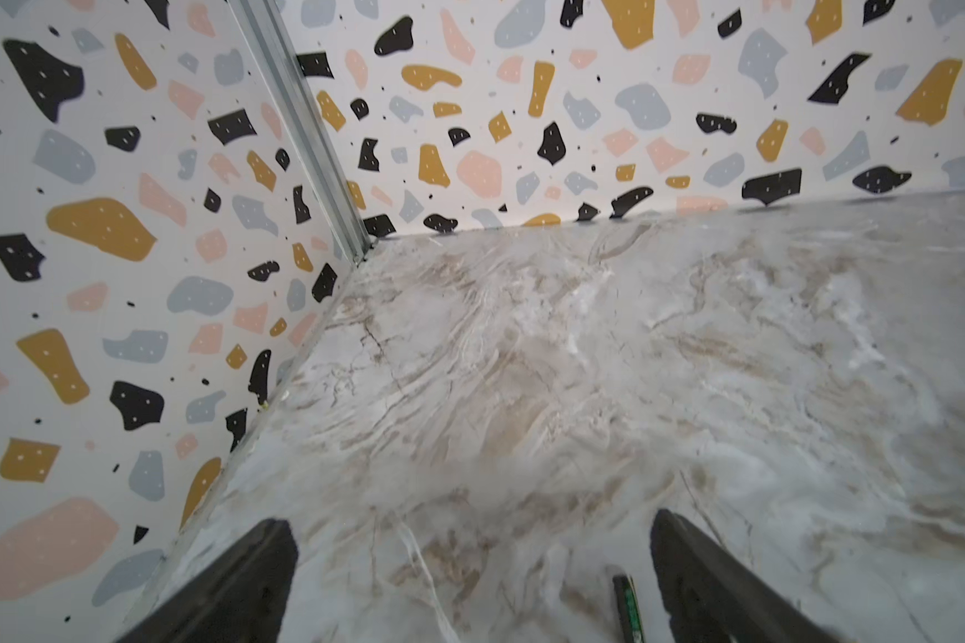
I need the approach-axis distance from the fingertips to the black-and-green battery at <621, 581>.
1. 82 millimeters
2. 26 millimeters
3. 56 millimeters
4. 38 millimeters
3.
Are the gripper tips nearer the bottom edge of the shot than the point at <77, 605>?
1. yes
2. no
2.
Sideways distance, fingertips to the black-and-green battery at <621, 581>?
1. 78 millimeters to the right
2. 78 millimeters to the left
1.
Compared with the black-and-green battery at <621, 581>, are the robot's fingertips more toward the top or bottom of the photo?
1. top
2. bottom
1.
